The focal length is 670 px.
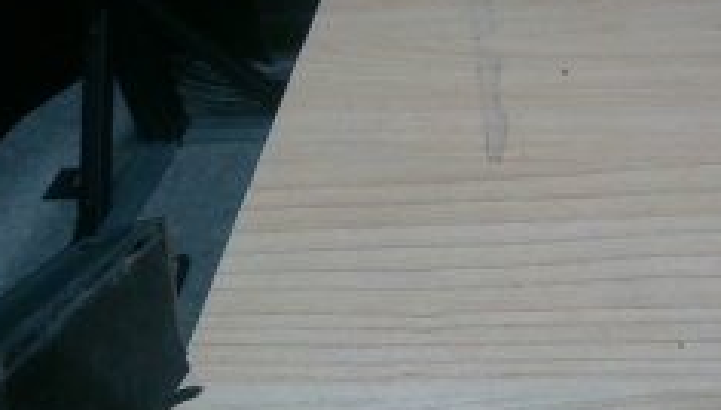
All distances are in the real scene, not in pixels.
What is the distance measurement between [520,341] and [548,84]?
0.136m

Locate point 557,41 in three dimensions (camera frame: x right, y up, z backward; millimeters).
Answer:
(89, 73, -294)

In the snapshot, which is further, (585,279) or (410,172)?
(410,172)

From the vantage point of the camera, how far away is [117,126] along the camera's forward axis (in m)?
1.555

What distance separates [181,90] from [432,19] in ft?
4.252

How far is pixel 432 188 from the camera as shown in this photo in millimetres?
219

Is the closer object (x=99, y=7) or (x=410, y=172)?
(x=410, y=172)

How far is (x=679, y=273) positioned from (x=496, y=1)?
204 mm

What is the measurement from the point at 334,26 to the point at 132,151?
123.7 centimetres

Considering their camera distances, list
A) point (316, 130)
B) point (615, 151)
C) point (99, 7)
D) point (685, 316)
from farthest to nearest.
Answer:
point (99, 7)
point (316, 130)
point (615, 151)
point (685, 316)

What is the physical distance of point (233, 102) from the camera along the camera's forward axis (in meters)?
1.567

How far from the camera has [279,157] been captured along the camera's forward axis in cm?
24.5

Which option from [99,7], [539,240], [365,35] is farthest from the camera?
[99,7]

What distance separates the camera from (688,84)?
251mm

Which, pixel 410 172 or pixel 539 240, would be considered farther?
pixel 410 172

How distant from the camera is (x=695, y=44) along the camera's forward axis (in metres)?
0.276

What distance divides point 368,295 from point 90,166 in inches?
46.69

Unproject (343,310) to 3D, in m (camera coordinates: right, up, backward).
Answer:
(-0.004, -0.029, -0.180)

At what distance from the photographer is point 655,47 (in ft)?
0.910

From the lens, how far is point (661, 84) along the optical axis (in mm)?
253

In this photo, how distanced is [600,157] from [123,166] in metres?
1.345

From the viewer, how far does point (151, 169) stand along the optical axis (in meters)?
1.419

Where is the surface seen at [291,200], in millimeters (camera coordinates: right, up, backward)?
(-22, 1, -223)
